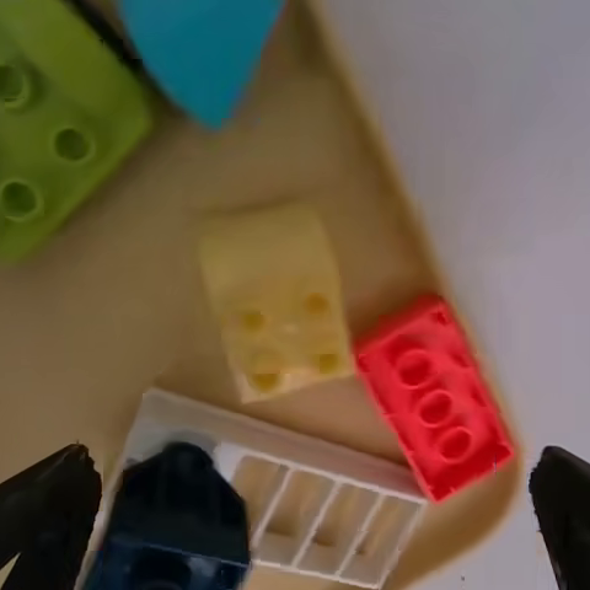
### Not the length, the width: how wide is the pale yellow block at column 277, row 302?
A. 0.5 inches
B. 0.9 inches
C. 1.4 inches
C

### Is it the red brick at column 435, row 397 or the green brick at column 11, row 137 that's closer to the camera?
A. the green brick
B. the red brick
A

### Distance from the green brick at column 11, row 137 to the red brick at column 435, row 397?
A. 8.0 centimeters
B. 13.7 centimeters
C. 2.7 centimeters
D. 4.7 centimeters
B

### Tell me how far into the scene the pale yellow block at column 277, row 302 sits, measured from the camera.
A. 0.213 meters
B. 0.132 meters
B

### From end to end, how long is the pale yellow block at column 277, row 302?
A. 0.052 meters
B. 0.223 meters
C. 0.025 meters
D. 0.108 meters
A

